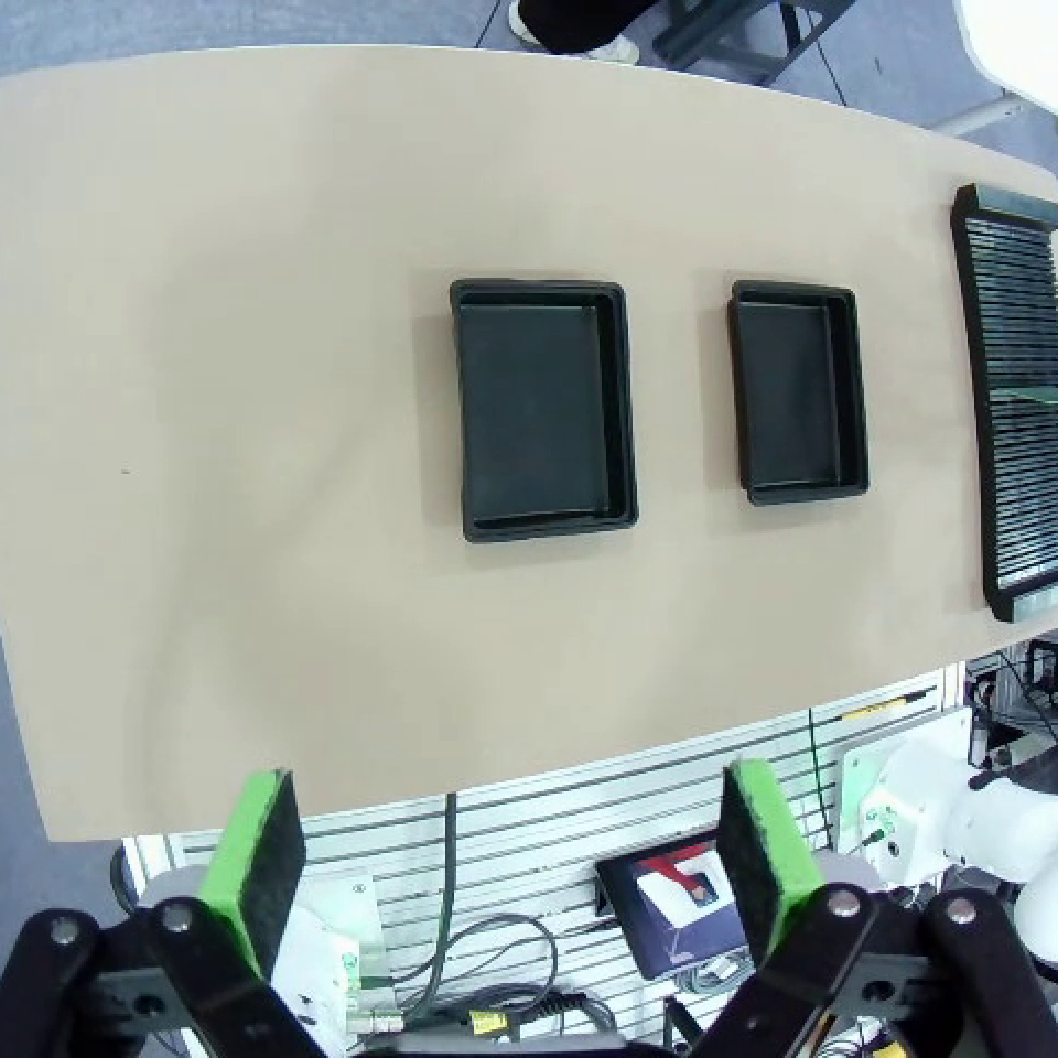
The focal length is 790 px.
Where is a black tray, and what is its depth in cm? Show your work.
Location: (541, 347)
Opposite edges: (536, 283), (551, 534)
Size in the image = √((551 − 536)² + (534 − 283)²) = 251 px
Actual size ≈ 18.9 cm
Distance from the camera = focal length × actual size ÷ size in the image = 790 × 18.9 ÷ 251 = 59.5 cm
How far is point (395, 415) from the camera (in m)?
0.572
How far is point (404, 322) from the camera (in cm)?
56.7
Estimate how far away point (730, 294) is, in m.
0.651
